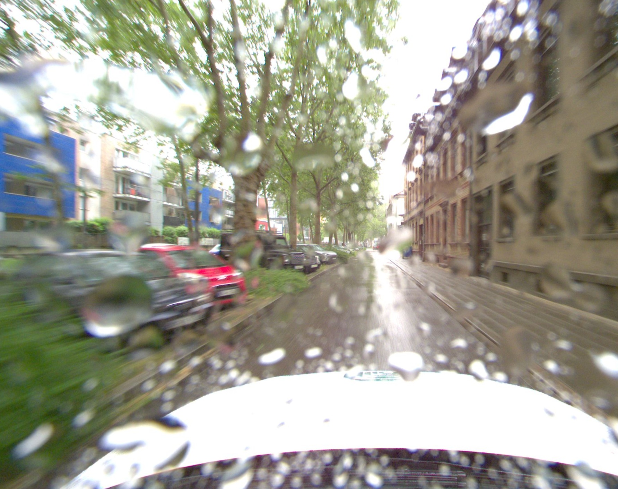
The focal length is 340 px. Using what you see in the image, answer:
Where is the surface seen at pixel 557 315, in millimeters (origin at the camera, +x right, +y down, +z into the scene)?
(4958, 1403, 5922)

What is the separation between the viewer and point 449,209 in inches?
703

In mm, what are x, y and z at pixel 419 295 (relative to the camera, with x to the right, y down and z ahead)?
(3388, 1521, 9730)

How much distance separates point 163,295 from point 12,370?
8.02 ft

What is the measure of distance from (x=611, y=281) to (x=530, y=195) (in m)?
3.83

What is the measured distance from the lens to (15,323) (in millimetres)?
3537

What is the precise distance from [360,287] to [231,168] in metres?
5.97

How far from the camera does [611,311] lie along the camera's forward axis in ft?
17.2

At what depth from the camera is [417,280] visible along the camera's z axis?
13529 millimetres

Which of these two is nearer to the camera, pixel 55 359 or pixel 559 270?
pixel 55 359

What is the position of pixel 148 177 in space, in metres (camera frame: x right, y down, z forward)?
(-18.07, -7.69, 43.20)

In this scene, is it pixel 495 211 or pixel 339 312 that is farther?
pixel 495 211

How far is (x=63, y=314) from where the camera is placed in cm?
314

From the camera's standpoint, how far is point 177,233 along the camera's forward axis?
43.8 m

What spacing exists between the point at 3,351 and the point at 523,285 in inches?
402

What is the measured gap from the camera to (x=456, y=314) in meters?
6.87

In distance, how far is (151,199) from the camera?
43447 mm

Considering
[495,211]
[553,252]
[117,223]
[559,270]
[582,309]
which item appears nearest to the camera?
[582,309]

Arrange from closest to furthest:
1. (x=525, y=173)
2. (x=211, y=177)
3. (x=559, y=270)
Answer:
(x=559, y=270)
(x=525, y=173)
(x=211, y=177)

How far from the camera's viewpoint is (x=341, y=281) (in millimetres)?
14030

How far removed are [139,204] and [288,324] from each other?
135 feet

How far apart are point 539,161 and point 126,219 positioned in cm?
4036
